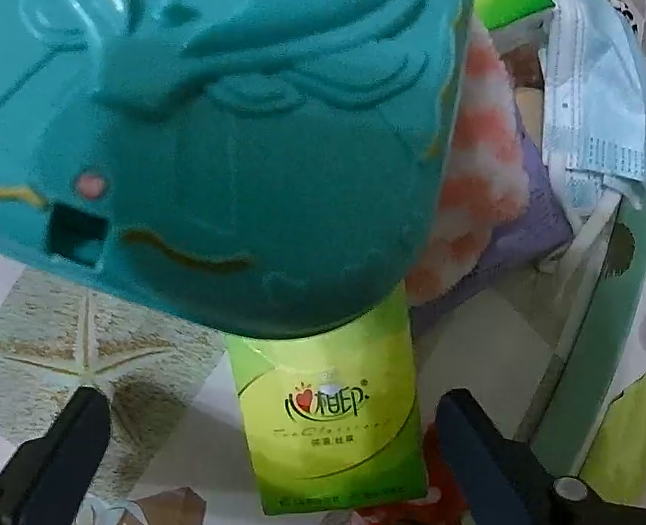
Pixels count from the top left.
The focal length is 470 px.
Is the spot at (599, 60) more than 3 inches from where the picture was taken? Yes or no?
Yes
How far away from the viewer does the teal plastic box at (159, 53) sit, in inches? Leave out the unit.
1.6
Can you tell if the green tissue pack at (332, 416) is closer to the camera than the spot at (592, 389)? Yes or no?
Yes
Along the viewing direction, how far away is the spot at (126, 392), in inches? Leave out the unit.
4.7
